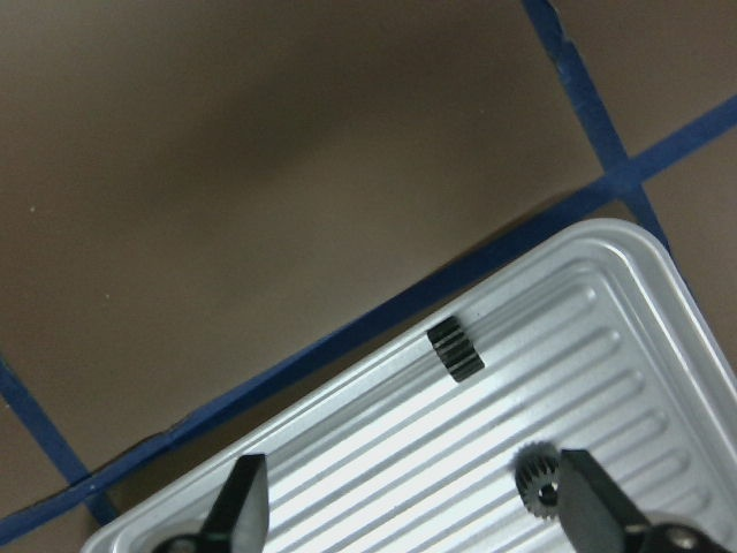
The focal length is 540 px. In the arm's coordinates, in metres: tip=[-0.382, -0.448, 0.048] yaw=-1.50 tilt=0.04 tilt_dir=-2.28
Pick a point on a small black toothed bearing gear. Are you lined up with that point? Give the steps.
Small black toothed bearing gear: at (536, 461)
Spot straight below the gripper: (397, 408)
Gap right in the picture ≈ 0.054 m
Gap up in the picture ≈ -0.022 m
Picture right, in the arm's axes = (cos(yaw), sin(yaw)) = (cos(-1.50), sin(-1.50)) = (0.071, -0.997)
Picture up, in the arm's axes = (-sin(yaw), cos(yaw)) = (0.997, 0.071)
Move = gap right × picture right + gap up × picture up = 0.054 × (0.071, -0.997) + (-0.022) × (0.997, 0.071) = (-0.018, -0.055) m
New position = tip + move = (-0.382, -0.448) + (-0.018, -0.055) = (-0.400, -0.503) m
Distance to move = √((-0.018)² + (-0.055)²) = 0.058 m
Lined up (within 0.02 m)? 0.058 ≥ 0.02, so no
